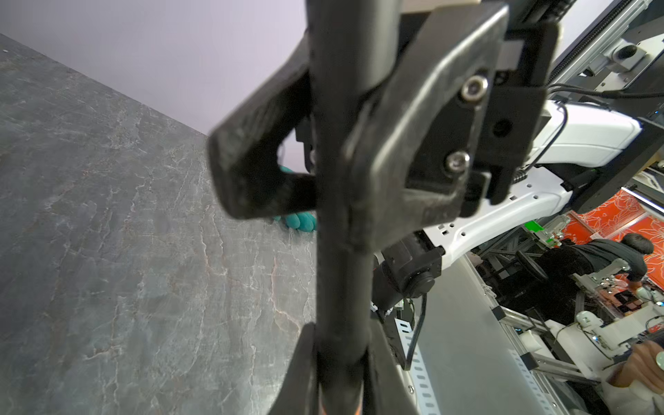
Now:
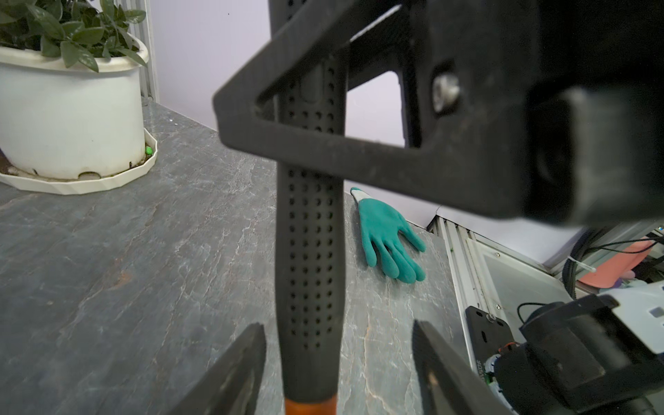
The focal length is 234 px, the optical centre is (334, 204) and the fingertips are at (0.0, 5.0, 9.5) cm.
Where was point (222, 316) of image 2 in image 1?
[125, 268]
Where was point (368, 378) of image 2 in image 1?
[275, 301]
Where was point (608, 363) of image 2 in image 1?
[414, 254]
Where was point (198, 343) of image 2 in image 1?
[99, 293]
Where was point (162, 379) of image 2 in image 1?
[60, 328]
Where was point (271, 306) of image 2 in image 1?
[180, 256]
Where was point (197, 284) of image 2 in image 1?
[86, 241]
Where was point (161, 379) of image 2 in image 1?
[59, 329]
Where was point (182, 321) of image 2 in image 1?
[74, 276]
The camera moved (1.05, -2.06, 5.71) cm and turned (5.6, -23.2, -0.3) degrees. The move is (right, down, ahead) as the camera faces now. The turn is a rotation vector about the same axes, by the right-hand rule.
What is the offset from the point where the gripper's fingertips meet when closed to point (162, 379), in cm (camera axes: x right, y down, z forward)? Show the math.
Same point in image 1: (60, 328)
Lens distortion: small
Without the rotation = (60, 328) rotated by (-5.6, 23.2, 0.3) degrees = (211, 317)
Disparity in y = 317 - 379 = -62 px
Pixels from centre = 317 - 204 = 113 px
Depth = (focal length · move down - pixels from centre · move ahead) / disparity = (234 · (-2.06) - 113 · 5.71) / (-62) = (-482.04 - 645.23) / (-62) = -1127.27 / (-62) = 18.2 cm
Right of the camera ≈ -13.5 cm
Down from the camera ≈ 12.8 cm
From the fingertips = (right, down, depth) - fingertips = (-13.5, 12.8, 18.2) - (0.0, 5.0, 9.5) = (-13.5, 7.8, 8.7) cm
Between the fingers? no
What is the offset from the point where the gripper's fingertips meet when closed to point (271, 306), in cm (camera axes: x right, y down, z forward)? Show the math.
Same point in image 1: (180, 256)
Lens distortion: small, but non-square pixels can throw off triangulation
Estimated depth ≈ 26.1 cm
Right of the camera ≈ -7.1 cm
Down from the camera ≈ 10.7 cm
From the fingertips = (right, down, depth) - fingertips = (-7.1, 10.7, 26.1) - (0.0, 5.0, 9.5) = (-7.1, 5.7, 16.6) cm
Between the fingers? no
